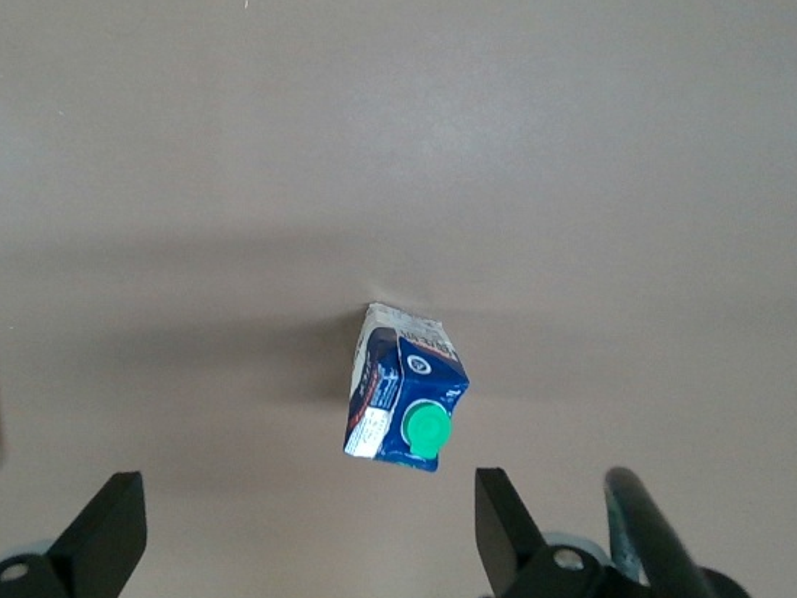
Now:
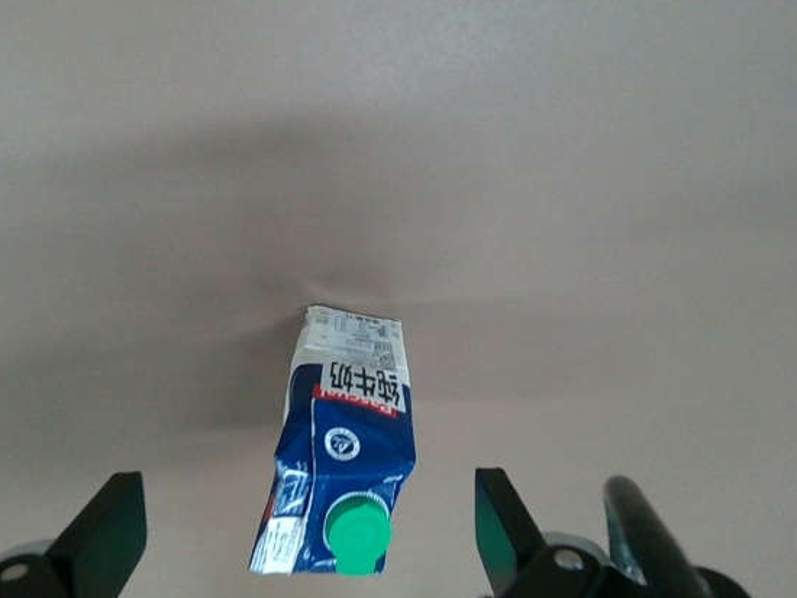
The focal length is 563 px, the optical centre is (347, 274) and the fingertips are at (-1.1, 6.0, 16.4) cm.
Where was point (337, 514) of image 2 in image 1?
[414, 410]
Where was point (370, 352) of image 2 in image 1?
[423, 332]
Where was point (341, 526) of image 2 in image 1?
[416, 418]
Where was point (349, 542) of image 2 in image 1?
[422, 431]
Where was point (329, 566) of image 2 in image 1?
[400, 456]
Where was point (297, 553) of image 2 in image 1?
[381, 439]
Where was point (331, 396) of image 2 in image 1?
[406, 340]
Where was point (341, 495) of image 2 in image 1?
[416, 400]
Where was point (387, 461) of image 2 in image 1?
[450, 379]
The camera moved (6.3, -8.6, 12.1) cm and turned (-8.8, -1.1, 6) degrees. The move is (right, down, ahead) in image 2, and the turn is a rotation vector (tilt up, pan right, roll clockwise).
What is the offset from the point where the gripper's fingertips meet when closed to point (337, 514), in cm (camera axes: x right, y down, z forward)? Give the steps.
Same point in image 1: (414, 410)
Lens distortion: small
With the camera's turn undone = (414, 410) rotated by (8.8, 1.1, -6) degrees = (432, 313)
Shift in y = 313 − 514 = -201 px
Pixels from centre = 313 − 274 = 39 px
Depth = (focal length × move down − pixels from centre × move ahead) / shift = (563 × (-8.6) − 39 × 12.1) / (-201) = (-4841.8 − 471.9) / (-201) = -5313.7 / (-201) = 26.4 cm
Right of the camera = (x − centre x) × depth / focal length = (337 − 347) × 26.4 / 563 = -0.5 cm
Down from the camera = (y − centre y) × depth / focal length = (514 − 274) × 26.4 / 563 = 11.3 cm
From the fingertips = (right, down, depth) − fingertips = (-0.5, 11.3, 26.4) − (-1.1, 6.0, 16.4) = (0.6, 5.3, 10.0) cm
Between the fingers? no
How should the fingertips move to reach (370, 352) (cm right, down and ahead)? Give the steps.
Same point in image 1: (423, 332)
Lens distortion: small
With the camera's turn undone = (423, 332) rotated by (8.8, 1.1, -6) degrees = (435, 237)
Shift in y = 237 − 352 = -115 px
Pixels from centre = 237 − 274 = -37 px
Depth = (focal length × move down − pixels from centre × move ahead) / shift = (563 × (-8.6) − (-37) × 12.1) / (-115) = (-4841.8 − (-447.7)) / (-115) = -4394.1 / (-115) = 38.2 cm
Right of the camera = (x − centre x) × depth / focal length = (370 − 347) × 38.2 / 563 = 1.6 cm
Down from the camera = (y − centre y) × depth / focal length = (352 − 274) × 38.2 / 563 = 5.3 cm
From the fingertips = (right, down, depth) − fingertips = (1.6, 5.3, 38.2) − (-1.1, 6.0, 16.4) = (2.7, -0.7, 21.8) cm
Between the fingers? no
